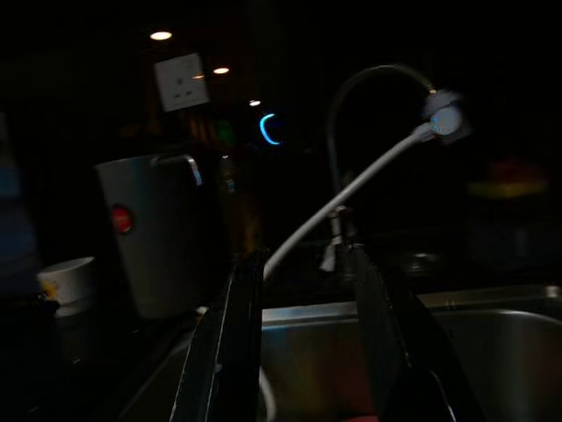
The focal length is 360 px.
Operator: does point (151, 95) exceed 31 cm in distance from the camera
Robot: yep
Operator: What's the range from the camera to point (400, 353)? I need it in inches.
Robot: The depth is 2.6 in.
